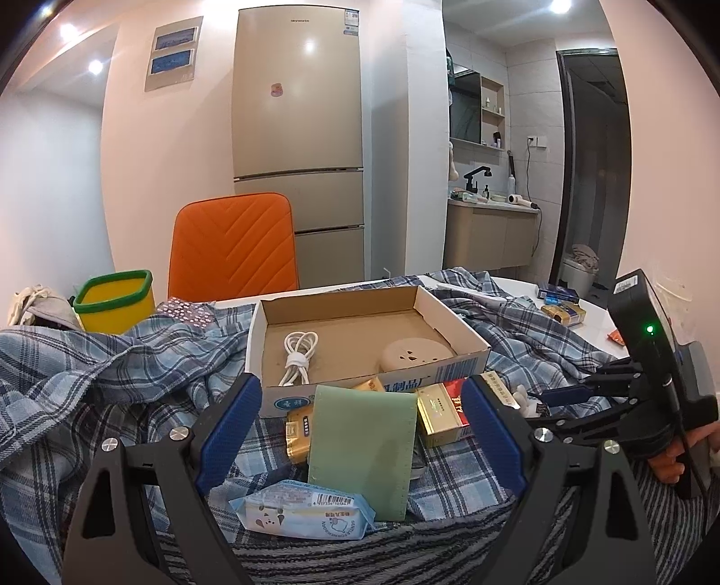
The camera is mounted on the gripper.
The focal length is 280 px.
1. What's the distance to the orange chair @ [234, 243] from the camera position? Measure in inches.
25
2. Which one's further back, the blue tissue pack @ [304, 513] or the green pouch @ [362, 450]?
green pouch
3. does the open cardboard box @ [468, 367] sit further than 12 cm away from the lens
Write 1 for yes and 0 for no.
1
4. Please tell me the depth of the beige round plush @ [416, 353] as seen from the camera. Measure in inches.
12
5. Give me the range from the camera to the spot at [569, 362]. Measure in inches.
11
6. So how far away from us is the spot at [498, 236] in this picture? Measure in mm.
1510
